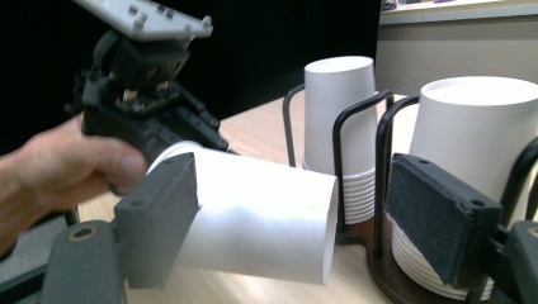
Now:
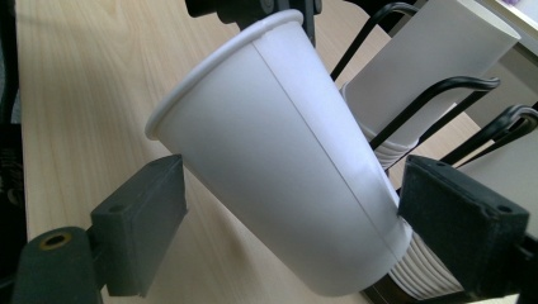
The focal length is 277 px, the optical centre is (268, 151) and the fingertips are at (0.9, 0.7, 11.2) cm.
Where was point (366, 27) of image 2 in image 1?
[285, 111]
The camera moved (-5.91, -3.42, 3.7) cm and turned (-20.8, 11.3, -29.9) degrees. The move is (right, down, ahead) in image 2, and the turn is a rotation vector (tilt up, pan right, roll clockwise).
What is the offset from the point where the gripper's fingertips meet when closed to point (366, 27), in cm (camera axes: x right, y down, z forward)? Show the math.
In image 1: (285, 111)
Lens distortion: small
Without the rotation = (285, 111) rotated by (20.8, -11.3, 29.9) degrees = (279, 4)
Parallax in x = 279 - 366 = -87 px
Pixels from centre = 279 - 268 = 11 px
Depth = (focal length * move right - pixels from centre * move ahead) / parallax = (277 * (-5.91) - 11 * 3.7) / (-87) = (-1637.07 - 40.7) / (-87) = -1677.77 / (-87) = 19.3 cm
Right of the camera ~ 6.9 cm
Down from the camera ~ -8.8 cm
Offset = (right, down, depth) - fingertips = (6.9, -8.8, 19.3) - (0.9, 0.7, 11.2) = (6.0, -9.5, 8.1) cm
Between the fingers? no
